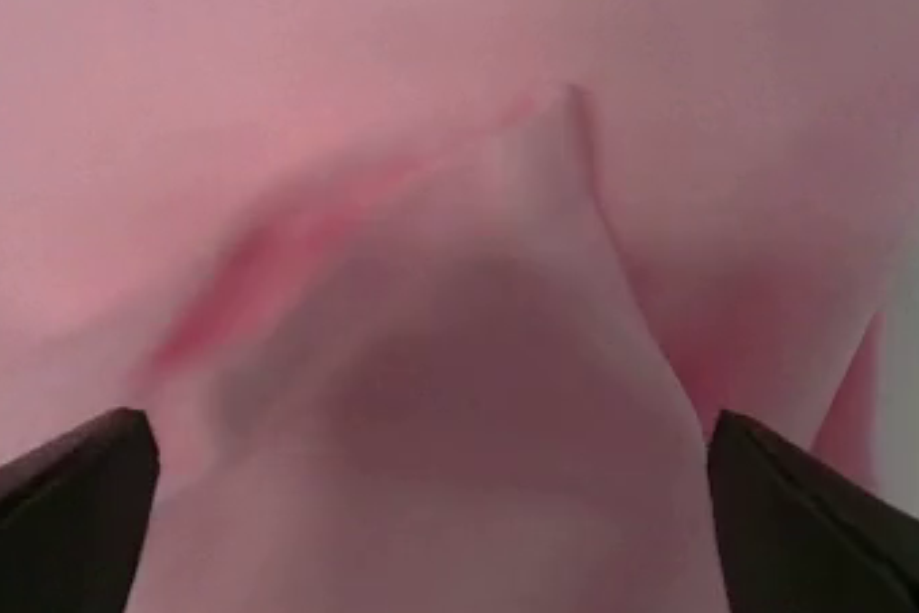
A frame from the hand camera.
(1) Point to a raised fabric peak, then give the depth in cm. It may not be in the frame, in which case answer 'not visible'.
Solution: (516, 234), 18.2 centimeters
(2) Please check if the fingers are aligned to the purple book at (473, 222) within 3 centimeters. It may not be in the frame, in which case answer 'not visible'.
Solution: not visible
